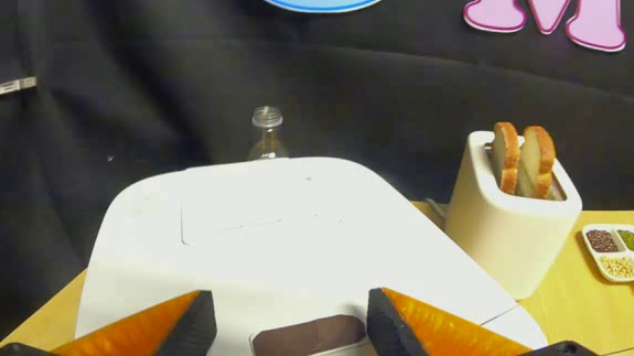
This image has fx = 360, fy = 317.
**Question:** Please tell me the depth of point (40, 69) as seen from the camera.
**Answer:** 0.564 meters.

**Question:** i need the depth for point (53, 236)
**Answer:** 0.697 meters.

**Question:** What depth does the camera see point (68, 31) at?
**Answer:** 0.551 meters.

**Question:** Given point (163, 268) and point (130, 137), return the one farther from the camera.
**Answer:** Point (130, 137).

**Question:** Estimate the true distance between point (201, 337) and point (254, 174).
**Answer:** 0.179 meters.

